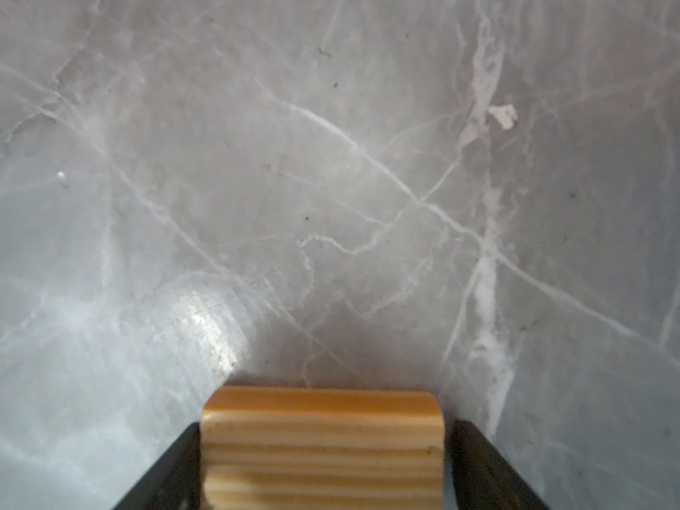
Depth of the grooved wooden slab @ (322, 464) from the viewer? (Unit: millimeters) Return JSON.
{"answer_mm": 86}
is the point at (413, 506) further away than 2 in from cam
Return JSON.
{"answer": true}
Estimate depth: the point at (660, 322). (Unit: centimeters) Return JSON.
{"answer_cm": 9.7}
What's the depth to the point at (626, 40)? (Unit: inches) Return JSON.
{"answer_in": 3.6}
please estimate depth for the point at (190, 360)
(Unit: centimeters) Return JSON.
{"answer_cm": 10.2}
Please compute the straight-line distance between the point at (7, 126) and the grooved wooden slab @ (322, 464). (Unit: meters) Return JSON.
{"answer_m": 0.126}
